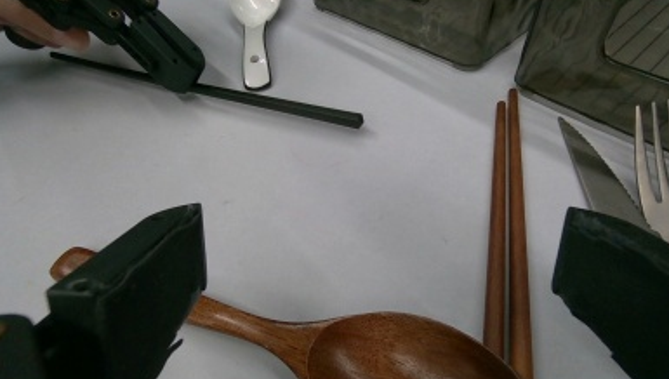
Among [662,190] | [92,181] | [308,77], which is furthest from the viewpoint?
[308,77]

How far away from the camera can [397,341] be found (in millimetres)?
121

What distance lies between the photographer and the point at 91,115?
0.786 feet

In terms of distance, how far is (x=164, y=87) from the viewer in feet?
0.74

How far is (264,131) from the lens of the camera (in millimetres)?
208

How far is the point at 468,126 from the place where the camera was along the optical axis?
191 mm

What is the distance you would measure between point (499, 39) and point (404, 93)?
0.213 feet

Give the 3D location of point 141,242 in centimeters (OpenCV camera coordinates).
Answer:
(-3.3, 0.9, 6.5)

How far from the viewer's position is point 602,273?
0.237ft

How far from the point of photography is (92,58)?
28.8cm

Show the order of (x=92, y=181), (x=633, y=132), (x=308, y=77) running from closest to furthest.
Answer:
(x=633, y=132) → (x=92, y=181) → (x=308, y=77)

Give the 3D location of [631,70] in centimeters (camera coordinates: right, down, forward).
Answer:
(12.4, -5.0, 15.4)

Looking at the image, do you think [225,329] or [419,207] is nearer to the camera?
[225,329]

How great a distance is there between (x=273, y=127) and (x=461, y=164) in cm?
10.1

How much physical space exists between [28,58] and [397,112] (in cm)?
30.0

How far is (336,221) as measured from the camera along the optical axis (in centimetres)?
16.4

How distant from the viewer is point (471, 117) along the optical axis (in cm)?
19.5

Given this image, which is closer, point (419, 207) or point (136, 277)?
point (136, 277)

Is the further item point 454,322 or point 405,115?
point 405,115

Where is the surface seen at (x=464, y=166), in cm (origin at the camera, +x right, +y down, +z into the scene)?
(6.1, -1.1, 17.5)

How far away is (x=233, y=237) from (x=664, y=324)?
14.3 centimetres

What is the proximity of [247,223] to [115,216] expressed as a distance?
0.07m

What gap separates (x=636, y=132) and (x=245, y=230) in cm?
16.9
